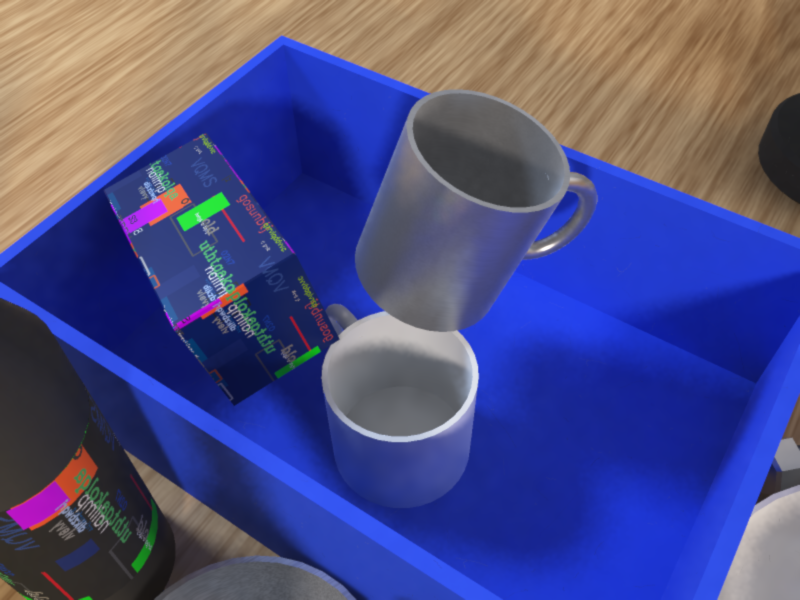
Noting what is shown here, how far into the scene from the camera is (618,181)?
1.479ft

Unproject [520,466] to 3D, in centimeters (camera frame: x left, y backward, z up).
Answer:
(-7.1, -46.5, -9.9)

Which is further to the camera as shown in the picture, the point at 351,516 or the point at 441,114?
the point at 441,114

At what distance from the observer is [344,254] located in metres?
0.571

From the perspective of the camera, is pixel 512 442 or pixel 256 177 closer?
pixel 512 442

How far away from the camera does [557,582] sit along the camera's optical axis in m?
0.423

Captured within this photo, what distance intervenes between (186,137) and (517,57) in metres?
0.357

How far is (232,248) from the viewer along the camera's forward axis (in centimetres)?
38.4

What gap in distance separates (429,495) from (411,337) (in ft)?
0.295

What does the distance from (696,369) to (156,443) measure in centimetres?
33.4

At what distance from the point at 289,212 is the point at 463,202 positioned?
0.272 metres

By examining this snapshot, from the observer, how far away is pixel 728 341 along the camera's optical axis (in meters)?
0.488

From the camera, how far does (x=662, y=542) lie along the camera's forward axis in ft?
1.429

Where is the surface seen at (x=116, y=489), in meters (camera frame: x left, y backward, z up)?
(0.127, -0.350, -0.085)

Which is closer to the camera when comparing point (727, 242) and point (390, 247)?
point (390, 247)

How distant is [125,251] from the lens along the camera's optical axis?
48.9cm

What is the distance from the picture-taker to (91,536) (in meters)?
0.343
